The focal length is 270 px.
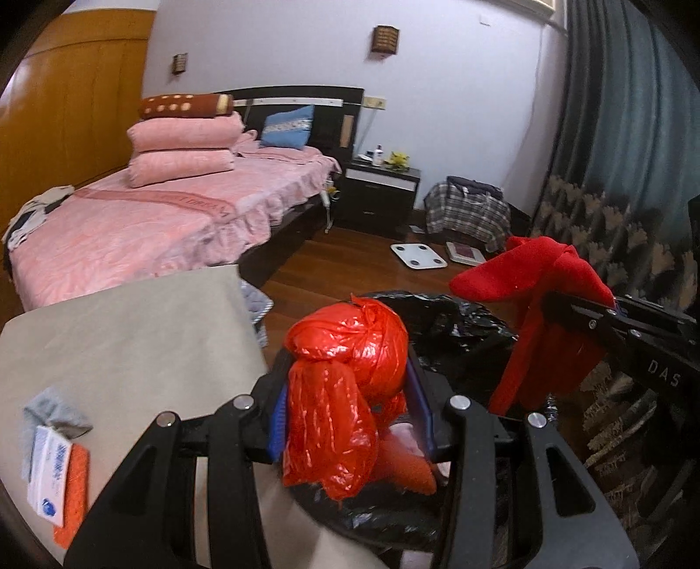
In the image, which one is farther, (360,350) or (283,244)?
(283,244)

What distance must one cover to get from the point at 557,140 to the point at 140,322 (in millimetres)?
2174

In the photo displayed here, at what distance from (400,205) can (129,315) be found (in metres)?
1.634

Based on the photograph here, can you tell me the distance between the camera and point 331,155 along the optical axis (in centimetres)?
186.7

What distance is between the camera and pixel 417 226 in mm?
2044

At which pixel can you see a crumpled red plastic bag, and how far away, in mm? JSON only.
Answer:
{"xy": [346, 385], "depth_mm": 85}

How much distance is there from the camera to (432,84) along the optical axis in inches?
58.56

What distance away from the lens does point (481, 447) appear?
0.055m

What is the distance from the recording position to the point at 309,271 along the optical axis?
53.98 inches

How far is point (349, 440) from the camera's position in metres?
0.075

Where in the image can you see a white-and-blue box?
(48,473)

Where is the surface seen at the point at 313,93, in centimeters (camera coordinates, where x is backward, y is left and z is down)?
(-166.6, 30.3, -149.8)

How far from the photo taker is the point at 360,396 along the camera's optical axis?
3.37 inches

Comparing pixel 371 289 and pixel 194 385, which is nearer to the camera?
pixel 194 385

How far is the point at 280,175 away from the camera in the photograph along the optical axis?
1.249 metres

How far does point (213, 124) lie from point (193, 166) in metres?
0.229

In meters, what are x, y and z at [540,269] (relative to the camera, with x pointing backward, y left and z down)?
(-0.135, -0.115, -0.011)

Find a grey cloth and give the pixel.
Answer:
(53, 412)

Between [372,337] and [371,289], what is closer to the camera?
[372,337]

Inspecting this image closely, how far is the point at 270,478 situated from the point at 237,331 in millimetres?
199
